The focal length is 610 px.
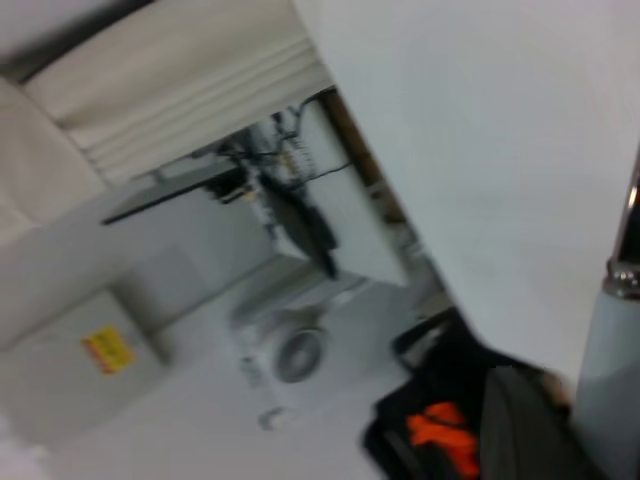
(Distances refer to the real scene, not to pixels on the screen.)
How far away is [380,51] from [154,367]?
2.439m

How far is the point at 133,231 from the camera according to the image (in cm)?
276.2

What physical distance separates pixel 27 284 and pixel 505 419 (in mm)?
2869

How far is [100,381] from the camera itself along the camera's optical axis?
8.994ft

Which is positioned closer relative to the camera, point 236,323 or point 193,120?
point 193,120

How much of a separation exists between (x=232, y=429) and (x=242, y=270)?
2.526ft

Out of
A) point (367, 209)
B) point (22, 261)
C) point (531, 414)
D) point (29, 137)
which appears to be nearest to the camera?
point (531, 414)

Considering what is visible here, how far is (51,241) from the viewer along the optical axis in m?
2.677

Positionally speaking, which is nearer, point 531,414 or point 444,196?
point 531,414

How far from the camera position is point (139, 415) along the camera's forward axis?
280.9 cm

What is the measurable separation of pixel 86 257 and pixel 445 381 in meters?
1.681

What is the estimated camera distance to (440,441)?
1968 mm

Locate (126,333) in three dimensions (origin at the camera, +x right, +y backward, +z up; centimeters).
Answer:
(-84.7, -275.1, -39.8)

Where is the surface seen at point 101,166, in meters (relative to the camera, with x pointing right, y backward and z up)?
(-0.250, -0.717, 0.092)

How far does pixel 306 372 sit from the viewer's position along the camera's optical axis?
278.9 centimetres

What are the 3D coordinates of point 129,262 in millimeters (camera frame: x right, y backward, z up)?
(-839, -2765, -78)

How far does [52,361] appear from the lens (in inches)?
105.71

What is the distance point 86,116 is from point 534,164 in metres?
0.477

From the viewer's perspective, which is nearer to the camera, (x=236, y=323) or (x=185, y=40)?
(x=185, y=40)

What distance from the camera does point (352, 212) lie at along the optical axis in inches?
49.85

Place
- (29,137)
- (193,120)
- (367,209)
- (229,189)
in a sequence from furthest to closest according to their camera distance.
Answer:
1. (229,189)
2. (367,209)
3. (193,120)
4. (29,137)

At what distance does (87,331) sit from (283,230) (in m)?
1.286

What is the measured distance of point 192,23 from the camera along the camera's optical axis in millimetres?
698
